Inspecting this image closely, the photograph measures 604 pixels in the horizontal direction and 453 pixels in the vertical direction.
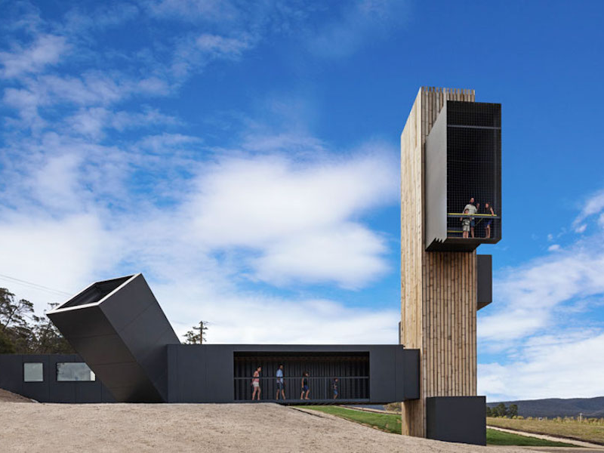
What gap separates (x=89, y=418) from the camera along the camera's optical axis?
12.4m

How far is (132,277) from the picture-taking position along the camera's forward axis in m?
17.0

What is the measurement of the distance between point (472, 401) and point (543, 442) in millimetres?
7714

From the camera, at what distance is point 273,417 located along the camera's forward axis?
1469cm

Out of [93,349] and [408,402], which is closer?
[93,349]

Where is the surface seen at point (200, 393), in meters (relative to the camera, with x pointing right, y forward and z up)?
(-2.99, 18.51, -4.93)

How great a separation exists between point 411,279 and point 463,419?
475cm

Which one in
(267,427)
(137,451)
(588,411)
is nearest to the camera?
(137,451)

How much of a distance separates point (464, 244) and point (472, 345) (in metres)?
3.29

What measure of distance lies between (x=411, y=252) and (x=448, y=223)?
8.68ft

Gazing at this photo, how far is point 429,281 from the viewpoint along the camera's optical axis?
19.7 metres

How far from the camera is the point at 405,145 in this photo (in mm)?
22326

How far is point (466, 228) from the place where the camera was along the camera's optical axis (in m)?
18.6

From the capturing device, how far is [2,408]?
13801 millimetres

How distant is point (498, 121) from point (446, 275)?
16.4 feet

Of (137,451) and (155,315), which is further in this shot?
(155,315)

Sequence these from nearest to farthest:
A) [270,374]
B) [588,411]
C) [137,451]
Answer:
1. [137,451]
2. [270,374]
3. [588,411]

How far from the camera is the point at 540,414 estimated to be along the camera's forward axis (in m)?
51.2

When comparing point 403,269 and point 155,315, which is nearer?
point 155,315

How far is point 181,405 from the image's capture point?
1556cm

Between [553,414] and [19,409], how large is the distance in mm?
47647

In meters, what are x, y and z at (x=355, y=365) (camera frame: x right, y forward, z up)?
(1.77, 20.72, -4.62)

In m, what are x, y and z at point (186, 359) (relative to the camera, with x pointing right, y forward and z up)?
(-3.40, 18.44, -3.89)
